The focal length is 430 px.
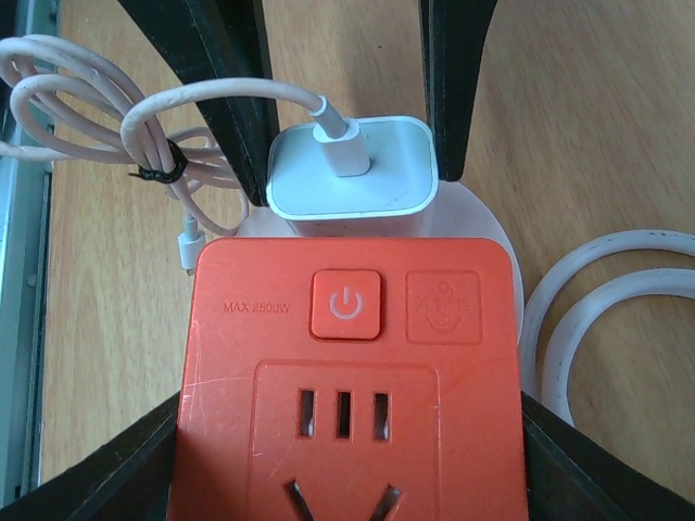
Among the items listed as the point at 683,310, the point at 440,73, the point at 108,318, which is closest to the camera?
the point at 440,73

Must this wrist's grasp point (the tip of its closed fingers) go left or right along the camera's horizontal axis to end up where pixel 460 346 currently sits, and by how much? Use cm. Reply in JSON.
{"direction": "right", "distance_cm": 1.9}

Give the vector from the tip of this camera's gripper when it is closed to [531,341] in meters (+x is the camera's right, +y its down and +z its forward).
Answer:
(0.066, -0.004, 0.056)

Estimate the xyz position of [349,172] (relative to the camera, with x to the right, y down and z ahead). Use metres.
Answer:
(0.001, -0.020, 0.101)

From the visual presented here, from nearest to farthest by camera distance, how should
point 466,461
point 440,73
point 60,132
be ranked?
point 466,461
point 440,73
point 60,132

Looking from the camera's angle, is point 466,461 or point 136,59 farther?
point 136,59

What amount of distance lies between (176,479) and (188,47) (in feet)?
0.266

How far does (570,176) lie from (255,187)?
13.0 cm

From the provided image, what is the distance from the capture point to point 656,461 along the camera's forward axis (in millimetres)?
138

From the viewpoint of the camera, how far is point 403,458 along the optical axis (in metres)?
0.068

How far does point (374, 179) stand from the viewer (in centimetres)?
10.2

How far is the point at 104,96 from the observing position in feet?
0.292

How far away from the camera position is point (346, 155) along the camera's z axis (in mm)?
96

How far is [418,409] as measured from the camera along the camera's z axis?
69mm

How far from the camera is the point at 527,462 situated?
0.071m

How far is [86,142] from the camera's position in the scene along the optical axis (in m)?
0.213

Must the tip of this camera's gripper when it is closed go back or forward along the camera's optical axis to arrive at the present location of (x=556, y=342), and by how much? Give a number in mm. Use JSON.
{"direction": "forward", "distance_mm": 54}

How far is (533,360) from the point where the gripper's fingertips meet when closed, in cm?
8.7

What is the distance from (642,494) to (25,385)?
22.6 centimetres

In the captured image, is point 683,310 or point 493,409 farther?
point 683,310

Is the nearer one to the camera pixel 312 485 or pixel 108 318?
pixel 312 485

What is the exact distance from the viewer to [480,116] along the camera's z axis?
0.604ft

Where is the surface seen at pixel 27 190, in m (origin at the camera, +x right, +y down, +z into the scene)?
(-0.160, -0.034, 0.213)

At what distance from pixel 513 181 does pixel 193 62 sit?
0.433 ft

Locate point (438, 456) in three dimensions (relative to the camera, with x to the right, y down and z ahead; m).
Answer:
(0.015, 0.032, 0.067)

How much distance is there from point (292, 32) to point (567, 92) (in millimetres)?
133
